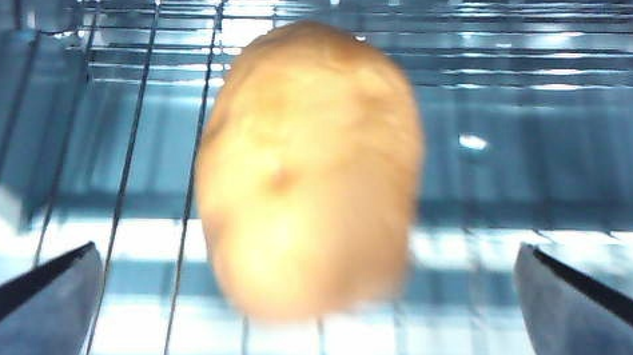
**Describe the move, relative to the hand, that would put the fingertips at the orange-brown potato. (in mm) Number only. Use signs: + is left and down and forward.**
[1, -16, 25]

